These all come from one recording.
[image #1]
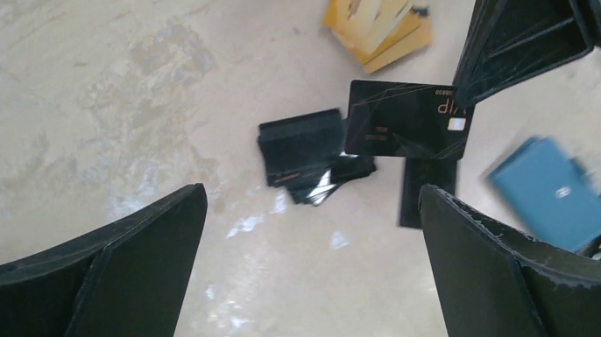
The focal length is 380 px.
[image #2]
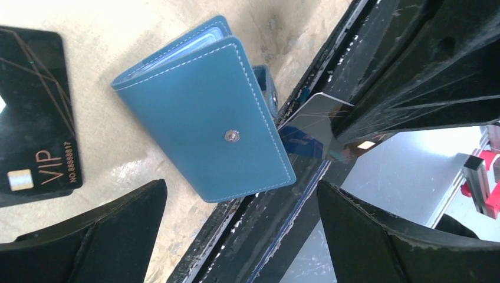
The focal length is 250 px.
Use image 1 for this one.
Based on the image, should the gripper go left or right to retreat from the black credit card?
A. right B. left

B.

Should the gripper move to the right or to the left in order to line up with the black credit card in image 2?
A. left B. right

A.

